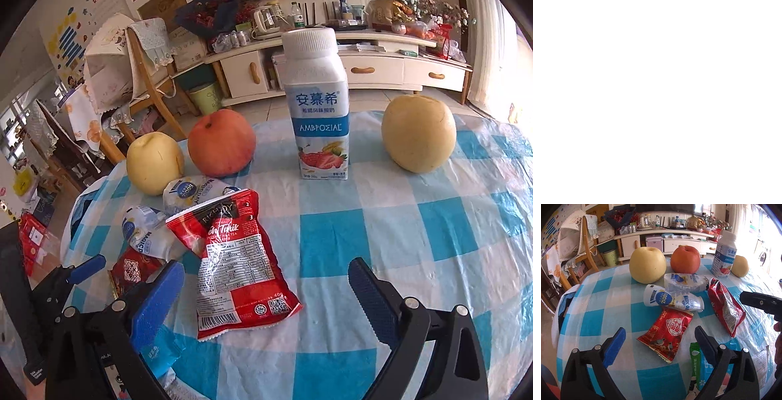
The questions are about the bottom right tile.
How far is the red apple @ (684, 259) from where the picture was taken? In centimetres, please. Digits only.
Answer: 18.0
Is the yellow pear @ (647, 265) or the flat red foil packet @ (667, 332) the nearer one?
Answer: flat red foil packet
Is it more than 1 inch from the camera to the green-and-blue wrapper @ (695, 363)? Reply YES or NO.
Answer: YES
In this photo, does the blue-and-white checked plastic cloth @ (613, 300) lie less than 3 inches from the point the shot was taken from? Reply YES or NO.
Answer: NO
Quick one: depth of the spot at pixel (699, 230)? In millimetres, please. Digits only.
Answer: 968
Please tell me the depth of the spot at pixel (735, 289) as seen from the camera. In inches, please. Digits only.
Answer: 7.3
